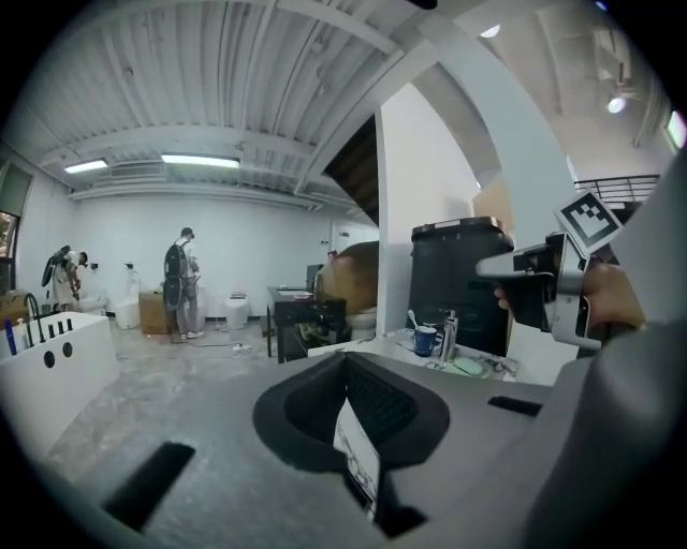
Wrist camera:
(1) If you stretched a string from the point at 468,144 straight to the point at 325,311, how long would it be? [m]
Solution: 4.25 meters
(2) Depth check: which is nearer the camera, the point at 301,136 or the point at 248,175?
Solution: the point at 301,136
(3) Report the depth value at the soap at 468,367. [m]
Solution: 0.36 meters
